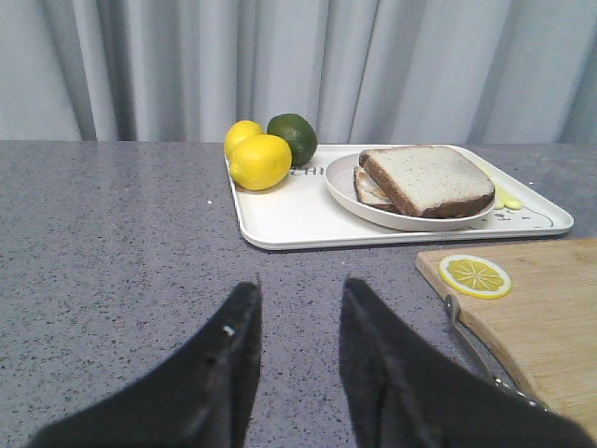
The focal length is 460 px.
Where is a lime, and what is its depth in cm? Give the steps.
Position in the image: (289, 126)
Endpoints: (278, 115), (311, 158)
Apparent span = √((311 - 278)² + (158 - 115)²) = 54 px
Actual span ≈ 7.2 cm
Distance from the camera = focal length × actual span / apparent span = 460 × 7.2 / 54 = 61.3 cm
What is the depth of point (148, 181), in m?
0.549
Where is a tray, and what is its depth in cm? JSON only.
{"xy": [293, 215], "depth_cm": 49.6}
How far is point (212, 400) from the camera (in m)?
0.067
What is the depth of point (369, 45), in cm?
68.8
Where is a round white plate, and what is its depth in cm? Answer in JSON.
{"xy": [339, 173], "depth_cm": 58.1}
